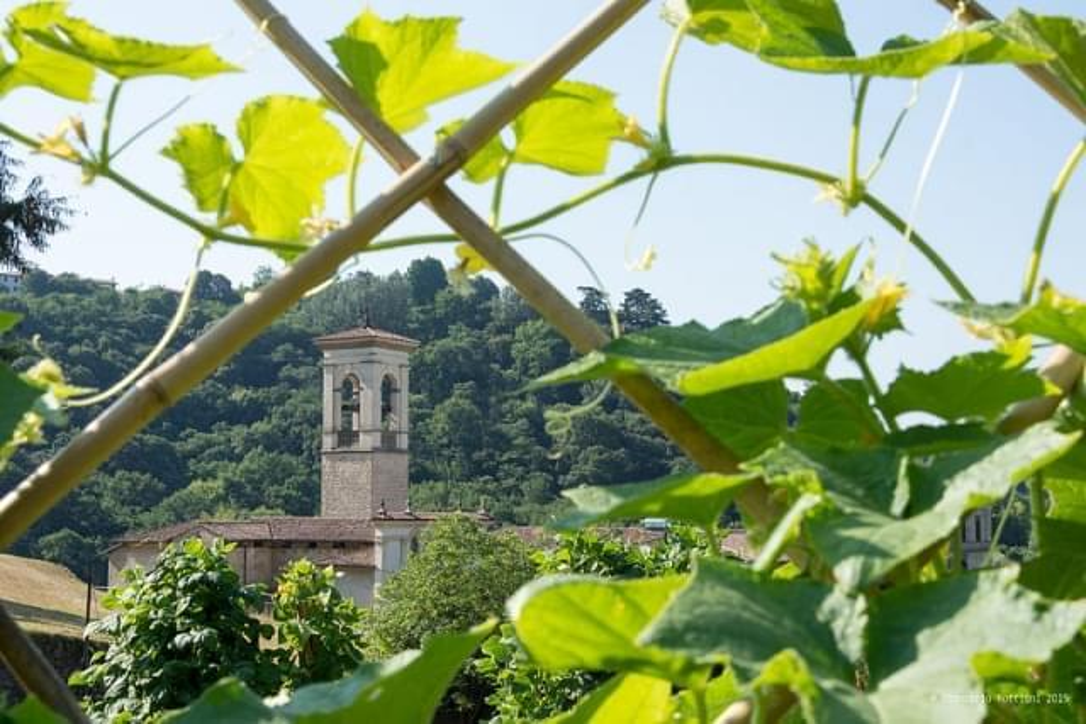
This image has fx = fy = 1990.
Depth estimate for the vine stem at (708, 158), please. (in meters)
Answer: 1.59 m
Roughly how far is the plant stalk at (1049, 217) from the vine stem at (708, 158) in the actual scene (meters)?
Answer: 0.27 m
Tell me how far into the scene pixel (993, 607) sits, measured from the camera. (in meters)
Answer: 1.56 m
